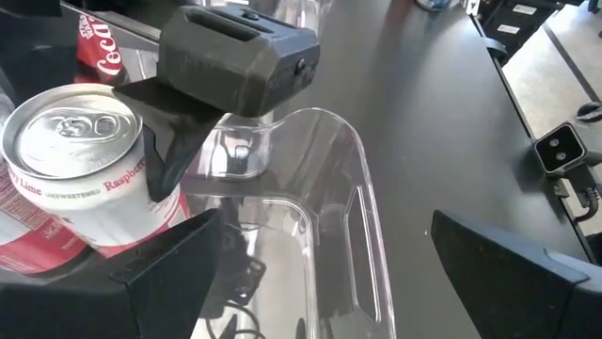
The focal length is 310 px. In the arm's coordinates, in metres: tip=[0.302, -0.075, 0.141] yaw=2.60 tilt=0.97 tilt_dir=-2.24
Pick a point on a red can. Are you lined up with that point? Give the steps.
Red can: pixel (101, 69)
Spot straight below the gripper: (284, 306)
Error right in the picture ≈ -0.180 m
Error up in the picture ≈ 0.191 m
Picture right, in the arm's axes = (cos(yaw), sin(yaw)) = (cos(2.60), sin(2.60)) = (-0.857, 0.516)
Picture up, in the arm's axes = (-sin(yaw), cos(yaw)) = (-0.516, -0.857)
Move = error right × picture right + error up × picture up = -0.180 × (-0.857, 0.516) + 0.191 × (-0.516, -0.857) = (0.056, -0.257) m
Goal = tip + move = (0.302, -0.075) + (0.056, -0.257) = (0.358, -0.332) m
Distance to move = √(0.056² + (-0.257)²) = 0.263 m
Lined up (within 0.02 m)? 0.263 ≥ 0.02, so no
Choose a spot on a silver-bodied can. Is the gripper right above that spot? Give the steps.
Silver-bodied can: pixel (71, 137)
Spot straight below the gripper: (284, 306)
Error right in the picture ≈ -0.110 m
Error up in the picture ≈ 0.042 m
Picture right, in the arm's axes = (cos(yaw), sin(yaw)) = (cos(2.60), sin(2.60)) = (-0.857, 0.516)
Picture up, in the arm's axes = (-sin(yaw), cos(yaw)) = (-0.516, -0.857)
Move = error right × picture right + error up × picture up = -0.110 × (-0.857, 0.516) + 0.042 × (-0.516, -0.857) = (0.073, -0.093) m
Goal = tip + move = (0.302, -0.075) + (0.073, -0.093) = (0.375, -0.168) m
Distance to move = √(0.073² + (-0.093)²) = 0.118 m
Lined up (within 0.02 m)? 0.118 ≥ 0.02, so no
